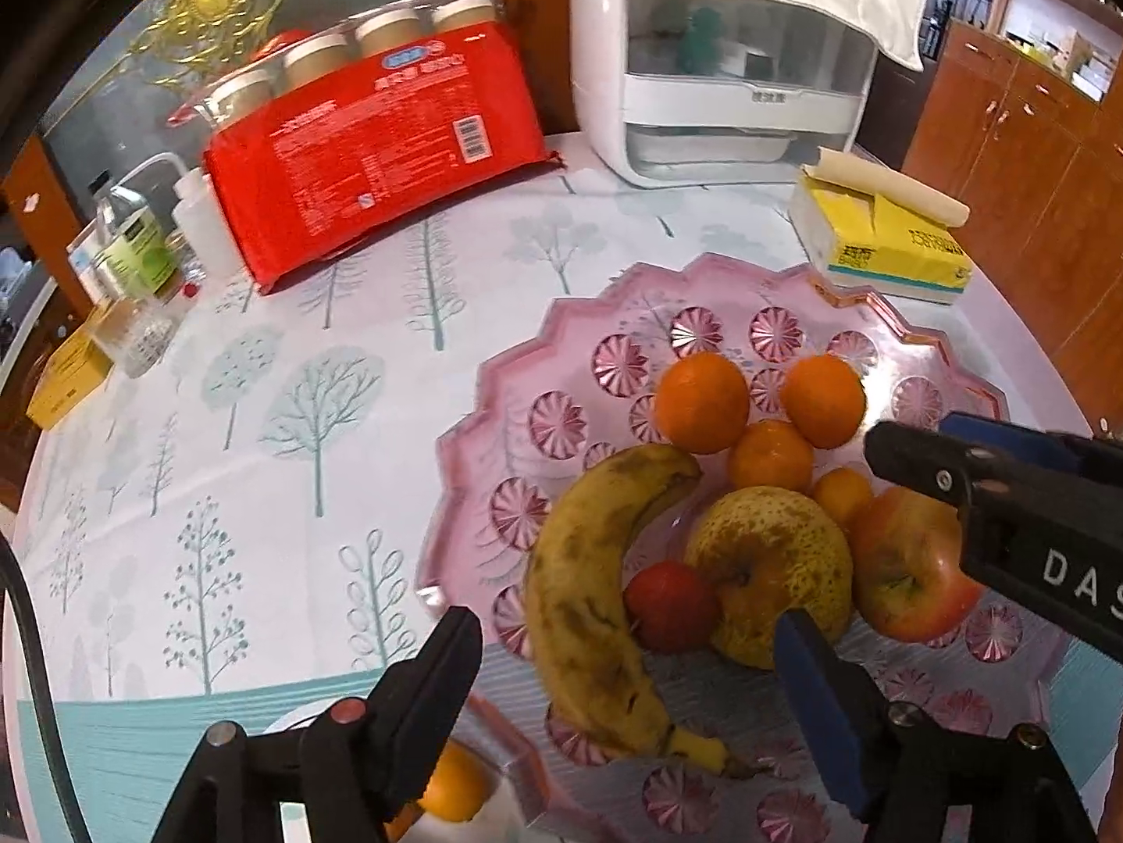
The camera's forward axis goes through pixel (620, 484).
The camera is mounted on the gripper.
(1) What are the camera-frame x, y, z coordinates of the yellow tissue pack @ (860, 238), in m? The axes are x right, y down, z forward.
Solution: (0.168, -0.177, 0.273)
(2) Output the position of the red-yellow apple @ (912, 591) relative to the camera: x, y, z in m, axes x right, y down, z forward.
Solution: (0.109, 0.037, 0.153)
